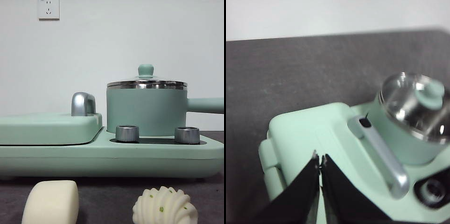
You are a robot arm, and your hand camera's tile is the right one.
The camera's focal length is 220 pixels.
Prompt: how far the flat griddle cover at <308, 138> from gripper fingers
Response: About 23.4 cm straight-line.

